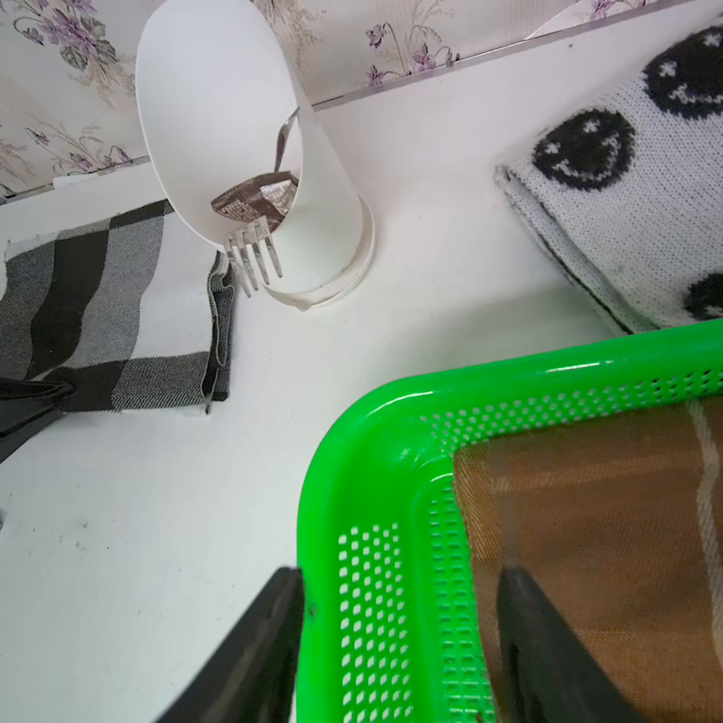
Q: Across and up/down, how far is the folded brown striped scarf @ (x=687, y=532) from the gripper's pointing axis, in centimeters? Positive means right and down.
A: (15.4, 8.3)
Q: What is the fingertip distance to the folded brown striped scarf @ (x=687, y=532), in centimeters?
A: 19.8
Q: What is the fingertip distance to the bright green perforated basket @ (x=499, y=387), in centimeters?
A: 13.6
